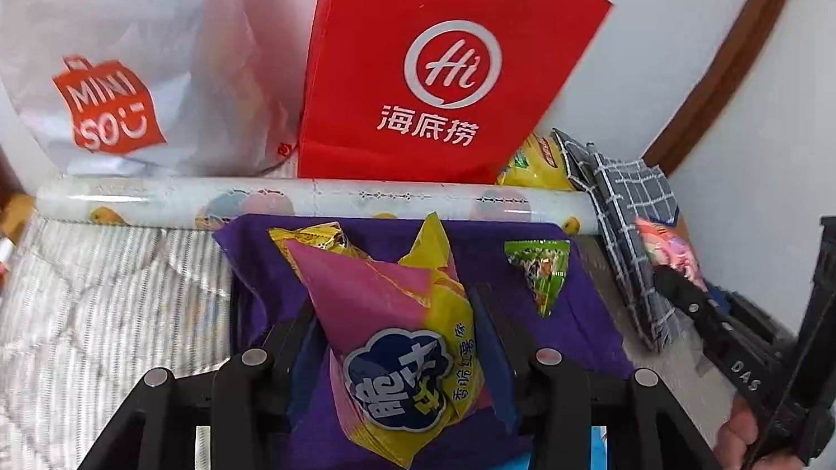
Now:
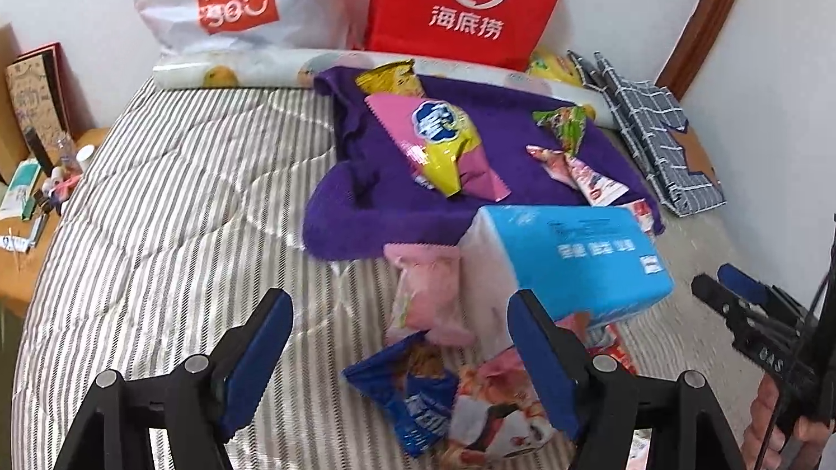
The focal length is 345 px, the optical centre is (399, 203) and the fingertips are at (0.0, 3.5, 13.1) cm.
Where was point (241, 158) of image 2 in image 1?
[135, 358]
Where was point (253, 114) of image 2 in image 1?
[146, 279]
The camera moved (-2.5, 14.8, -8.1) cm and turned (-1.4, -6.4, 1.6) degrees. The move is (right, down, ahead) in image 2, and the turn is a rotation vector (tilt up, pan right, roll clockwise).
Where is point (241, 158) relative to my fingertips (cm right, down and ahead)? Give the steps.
Match in image 1: (135, 358)
Lens distortion: too large to triangulate
Depth ≈ 27.3 cm
Right of the camera ≈ -13.6 cm
Down from the camera ≈ -3.9 cm
Offset = (right, down, depth) − fingertips = (-13.6, -3.9, 27.3) − (0.0, 3.5, 13.1) = (-13.6, -7.4, 14.2) cm
Would the fingertips close on that exact spot? no
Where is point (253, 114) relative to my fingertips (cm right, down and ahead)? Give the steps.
Match in image 1: (146, 279)
Lens distortion: too large to triangulate
Depth ≈ 31.5 cm
Right of the camera ≈ -14.6 cm
Down from the camera ≈ -8.8 cm
Offset = (right, down, depth) − fingertips = (-14.6, -8.8, 31.5) − (0.0, 3.5, 13.1) = (-14.6, -12.3, 18.4) cm
Would the fingertips close on that exact spot? no
